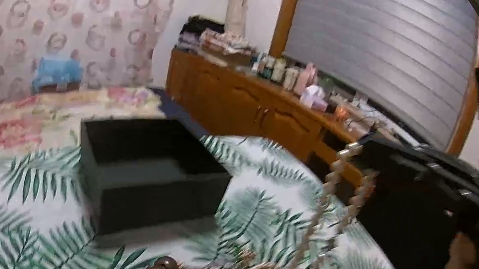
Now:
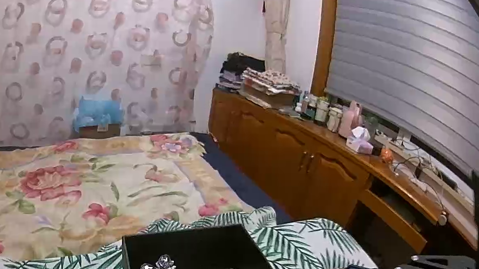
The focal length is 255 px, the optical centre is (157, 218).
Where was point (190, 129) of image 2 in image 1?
[147, 85]
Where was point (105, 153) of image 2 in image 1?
[64, 105]
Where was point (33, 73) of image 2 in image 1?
out of view
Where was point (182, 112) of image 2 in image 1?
[140, 71]
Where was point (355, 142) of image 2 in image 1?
[309, 98]
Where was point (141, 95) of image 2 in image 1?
[101, 55]
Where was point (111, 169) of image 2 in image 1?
[70, 118]
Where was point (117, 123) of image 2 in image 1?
[76, 81]
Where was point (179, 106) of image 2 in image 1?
[137, 66]
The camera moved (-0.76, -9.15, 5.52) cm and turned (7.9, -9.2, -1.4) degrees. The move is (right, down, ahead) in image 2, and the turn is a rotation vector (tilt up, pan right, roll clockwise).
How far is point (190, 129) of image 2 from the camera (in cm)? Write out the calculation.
Match in image 1: (147, 85)
Lens distortion: too large to triangulate
Depth: about 210.4 cm
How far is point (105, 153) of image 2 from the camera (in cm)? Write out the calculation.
Match in image 1: (64, 105)
Lens distortion: too large to triangulate
Depth: about 119.1 cm
